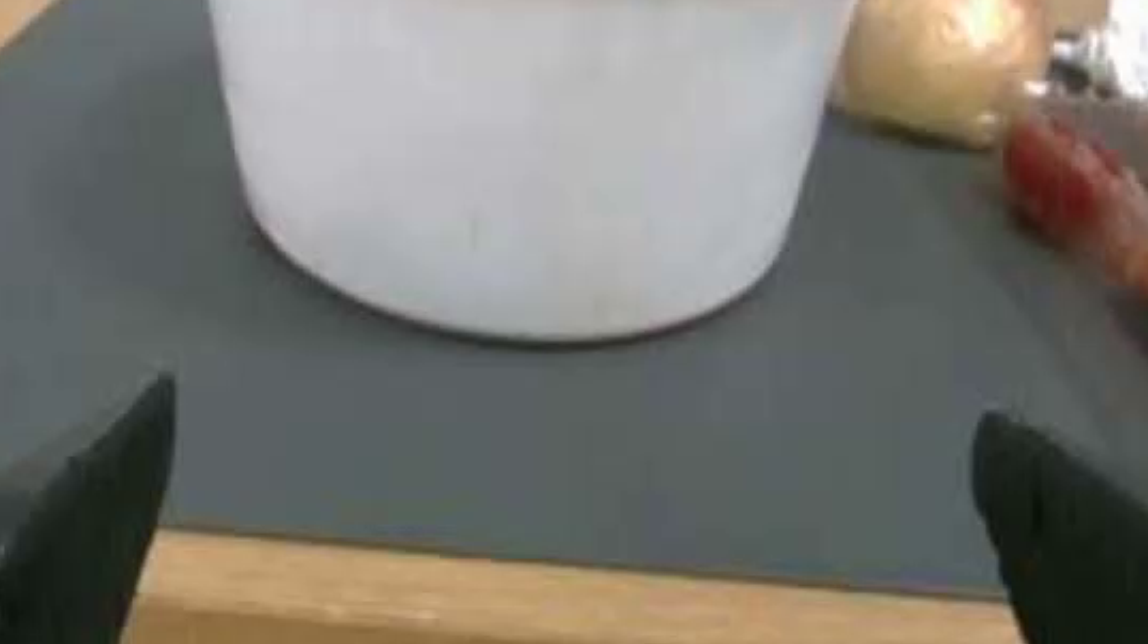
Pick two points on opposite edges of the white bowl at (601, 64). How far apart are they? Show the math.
Physical size ≈ 18.3 cm
Endpoints: (207, 9), (826, 96)
Size in the image = sqrt((826 - 207)^2 + (96 - 9)^2) = 625 px
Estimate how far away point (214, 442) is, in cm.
27.1
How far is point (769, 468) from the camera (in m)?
0.278
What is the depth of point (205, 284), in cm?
32.7
